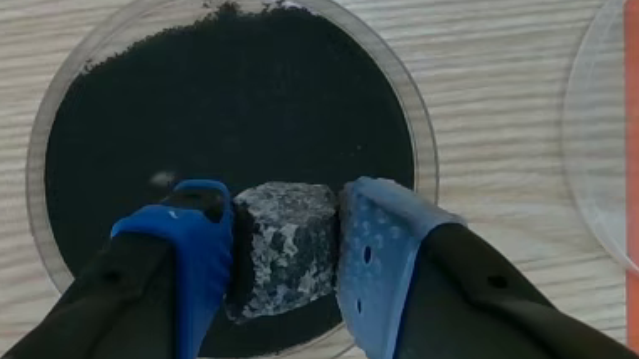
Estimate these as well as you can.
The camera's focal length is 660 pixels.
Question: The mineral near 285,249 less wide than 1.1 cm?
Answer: no

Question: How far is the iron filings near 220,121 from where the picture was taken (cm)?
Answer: ~15.8 cm

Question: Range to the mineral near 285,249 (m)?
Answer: ~0.139 m

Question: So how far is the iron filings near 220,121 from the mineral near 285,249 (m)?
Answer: ~0.038 m

